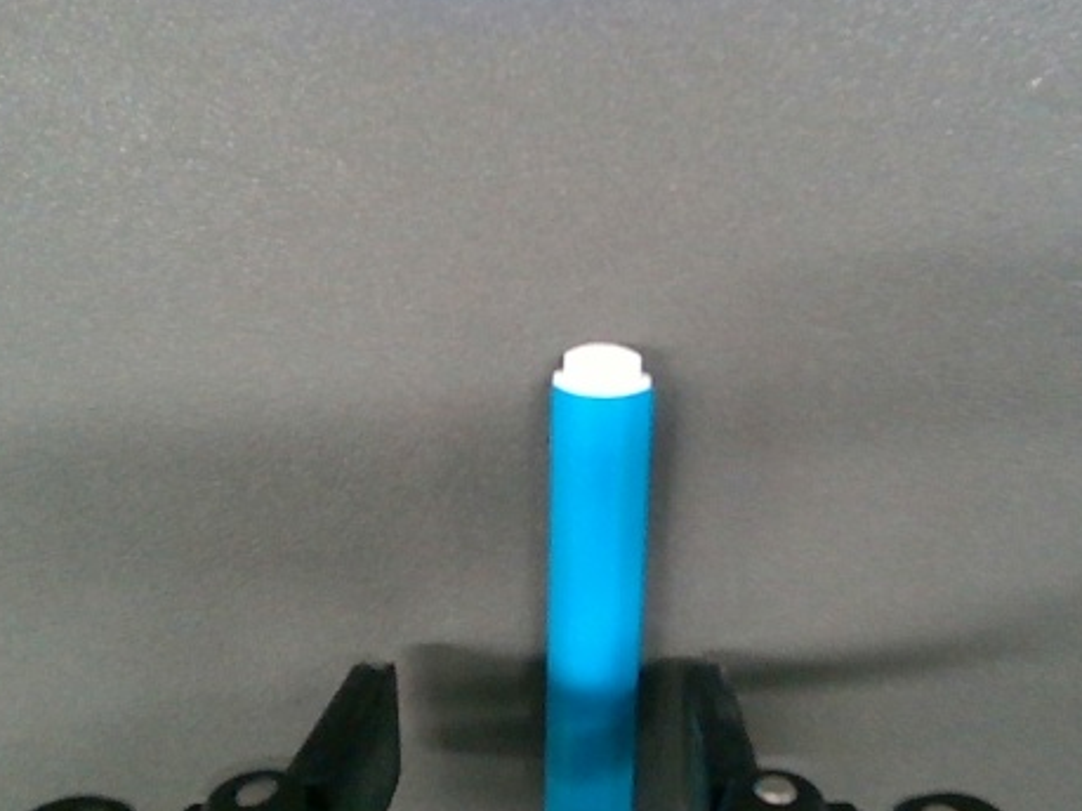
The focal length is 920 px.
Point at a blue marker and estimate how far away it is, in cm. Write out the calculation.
Location: (597, 611)
Endpoints: (547, 652), (641, 654)
Size in the image = sqrt((641 - 547)**2 + (654 - 652)**2) = 94 px
Real size ~ 1.5 cm
Depth = focal length * real size / size in the image = 920 * 1.5 / 94 = 14.7 cm
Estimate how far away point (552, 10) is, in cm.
13.6
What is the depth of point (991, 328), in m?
0.143
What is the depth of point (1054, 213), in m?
0.138
